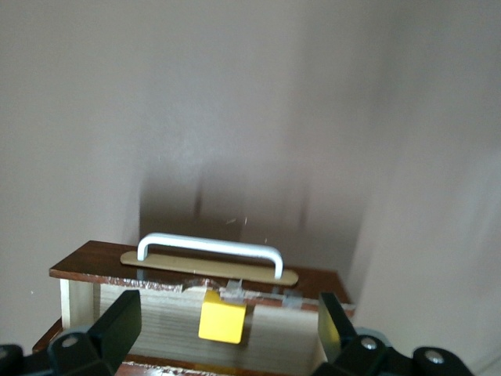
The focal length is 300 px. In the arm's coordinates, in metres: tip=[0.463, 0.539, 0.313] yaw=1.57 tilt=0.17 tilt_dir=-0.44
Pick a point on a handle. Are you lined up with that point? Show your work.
Handle: pixel (233, 248)
Going straight down, the gripper lands at: (258, 172)
Error right in the image ≈ -0.022 m
Error up in the image ≈ -0.056 m
Image right, in the arm's axes = (cos(yaw), sin(yaw)) = (cos(1.57), sin(1.57)) = (0.001, 1.000)
Image up, in the arm's axes = (-sin(yaw), cos(yaw)) = (-1.000, 0.001)
Move = error right · image right + error up · image up = -0.022 · (0.001, 1.000) + (-0.056) · (-1.000, 0.001) = (0.056, -0.022) m
New position = tip + move = (0.463, 0.539) + (0.056, -0.022) = (0.519, 0.517) m
Length of the move = √(0.056² + (-0.022)²) = 0.060 m
Lined up (within 0.02 m)? 0.060 ≥ 0.02, so no
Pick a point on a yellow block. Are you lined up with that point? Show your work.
Yellow block: pixel (221, 317)
Going straight down, the gripper lands at: (258, 172)
Error right in the image ≈ -0.036 m
Error up in the image ≈ -0.134 m
Image right, in the arm's axes = (cos(yaw), sin(yaw)) = (cos(1.57), sin(1.57)) = (0.001, 1.000)
Image up, in the arm's axes = (-sin(yaw), cos(yaw)) = (-1.000, 0.001)
Move = error right · image right + error up · image up = -0.036 · (0.001, 1.000) + (-0.134) · (-1.000, 0.001) = (0.134, -0.036) m
New position = tip + move = (0.463, 0.539) + (0.134, -0.036) = (0.597, 0.503) m
Length of the move = √(0.134² + (-0.036)²) = 0.139 m
Lined up (within 0.02 m)? 0.139 ≥ 0.02, so no
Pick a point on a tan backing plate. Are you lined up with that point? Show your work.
Tan backing plate: pixel (230, 270)
Going straight down, the gripper lands at: (258, 172)
Error right in the image ≈ -0.027 m
Error up in the image ≈ -0.085 m
Image right, in the arm's axes = (cos(yaw), sin(yaw)) = (cos(1.57), sin(1.57)) = (0.001, 1.000)
Image up, in the arm's axes = (-sin(yaw), cos(yaw)) = (-1.000, 0.001)
Move = error right · image right + error up · image up = -0.027 · (0.001, 1.000) + (-0.085) · (-1.000, 0.001) = (0.085, -0.027) m
New position = tip + move = (0.463, 0.539) + (0.085, -0.027) = (0.548, 0.512) m
Length of the move = √(0.085² + (-0.027)²) = 0.089 m
Lined up (within 0.02 m)? 0.089 ≥ 0.02, so no
